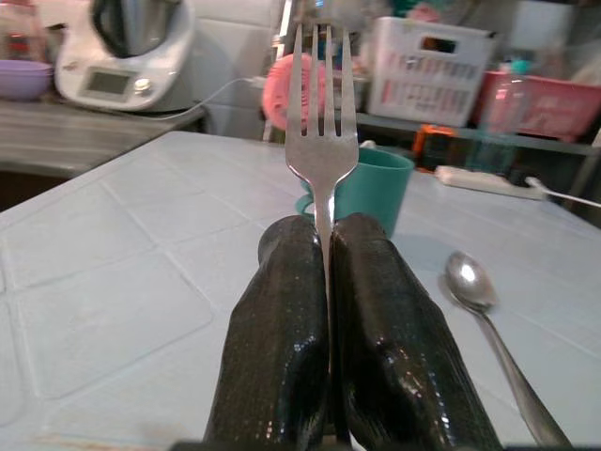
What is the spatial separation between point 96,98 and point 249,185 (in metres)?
0.55

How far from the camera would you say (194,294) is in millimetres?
277

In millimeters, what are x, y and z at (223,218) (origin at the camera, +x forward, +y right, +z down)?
(411, -81, 1)

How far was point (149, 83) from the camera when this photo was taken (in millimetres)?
855

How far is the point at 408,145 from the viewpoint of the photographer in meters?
0.82

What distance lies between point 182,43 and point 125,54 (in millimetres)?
134

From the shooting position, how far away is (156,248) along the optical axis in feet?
1.09

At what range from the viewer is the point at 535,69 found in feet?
2.96

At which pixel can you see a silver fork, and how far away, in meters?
(319, 141), 0.124 meters

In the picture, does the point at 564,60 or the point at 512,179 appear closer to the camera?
the point at 512,179

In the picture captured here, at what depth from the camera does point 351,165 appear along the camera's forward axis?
119 mm

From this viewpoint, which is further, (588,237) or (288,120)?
(588,237)

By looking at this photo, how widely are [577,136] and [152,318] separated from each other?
3.150ft

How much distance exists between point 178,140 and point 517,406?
688mm

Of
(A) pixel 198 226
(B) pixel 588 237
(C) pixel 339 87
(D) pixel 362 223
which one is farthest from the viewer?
(B) pixel 588 237

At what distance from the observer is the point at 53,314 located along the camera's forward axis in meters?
0.24

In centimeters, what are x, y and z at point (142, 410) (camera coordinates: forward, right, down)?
(18.4, -7.6, 9.5)

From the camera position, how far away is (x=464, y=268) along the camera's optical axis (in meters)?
0.32
